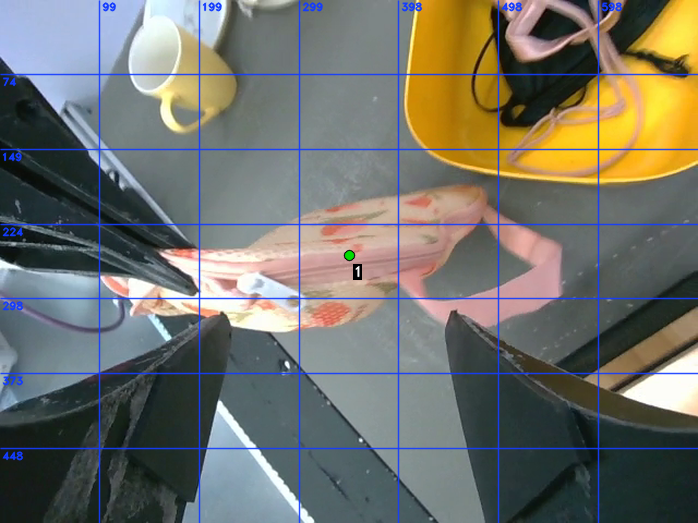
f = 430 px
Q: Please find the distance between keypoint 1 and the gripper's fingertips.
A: 32 millimeters
